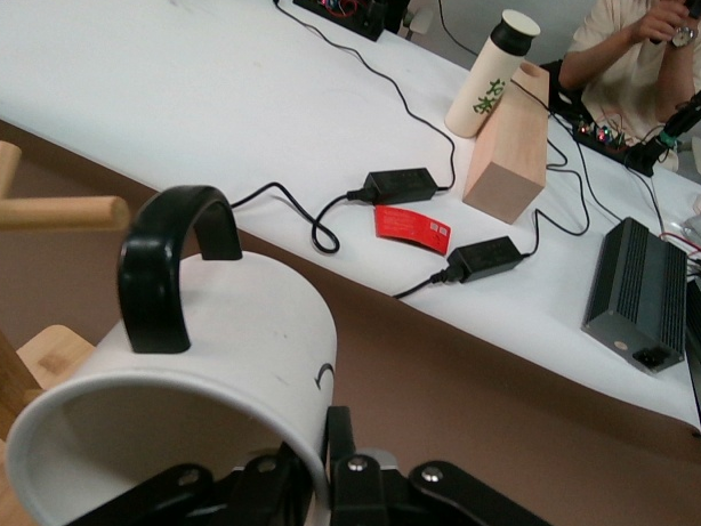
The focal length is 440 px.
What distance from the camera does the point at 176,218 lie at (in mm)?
121

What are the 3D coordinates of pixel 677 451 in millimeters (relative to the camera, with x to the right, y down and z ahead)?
(418, 241, 557)

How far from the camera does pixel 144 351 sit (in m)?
0.118

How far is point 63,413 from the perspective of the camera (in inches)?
5.49

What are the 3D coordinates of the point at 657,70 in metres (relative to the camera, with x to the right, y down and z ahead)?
(0.789, -0.497, 1.128)

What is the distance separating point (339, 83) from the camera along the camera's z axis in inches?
32.27

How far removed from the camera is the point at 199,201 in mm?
132

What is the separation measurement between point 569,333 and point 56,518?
63.5 cm

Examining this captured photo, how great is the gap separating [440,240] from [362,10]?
59.6cm

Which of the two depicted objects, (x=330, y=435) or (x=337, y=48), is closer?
(x=330, y=435)

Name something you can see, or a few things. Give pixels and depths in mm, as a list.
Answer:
- wooden peg (51,212): 126 mm
- cup (211,363): 119 mm

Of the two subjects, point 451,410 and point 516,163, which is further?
point 516,163

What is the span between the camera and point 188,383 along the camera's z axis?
0.370 ft

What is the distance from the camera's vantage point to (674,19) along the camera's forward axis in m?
0.921

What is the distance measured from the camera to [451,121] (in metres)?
0.835

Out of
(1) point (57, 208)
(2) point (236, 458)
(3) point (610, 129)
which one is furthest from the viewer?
(3) point (610, 129)

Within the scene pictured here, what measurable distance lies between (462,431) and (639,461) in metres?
0.240

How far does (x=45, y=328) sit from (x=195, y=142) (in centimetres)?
32.1
